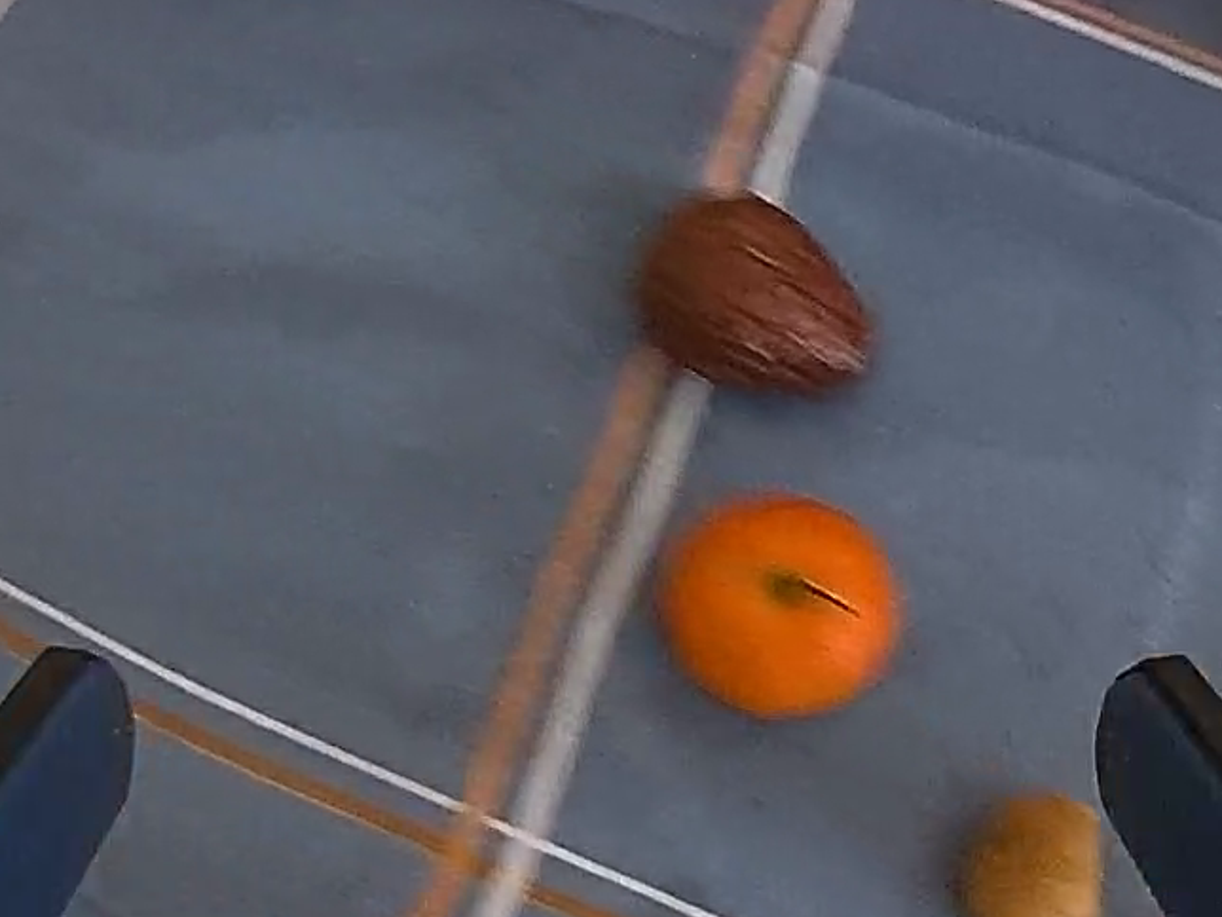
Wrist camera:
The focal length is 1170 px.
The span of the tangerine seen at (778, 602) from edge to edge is 0.037 meters.
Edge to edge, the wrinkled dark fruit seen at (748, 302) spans 0.040 meters.
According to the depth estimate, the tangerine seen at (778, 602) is 0.172 meters from the camera.
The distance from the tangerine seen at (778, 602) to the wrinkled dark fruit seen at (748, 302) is 0.054 meters.
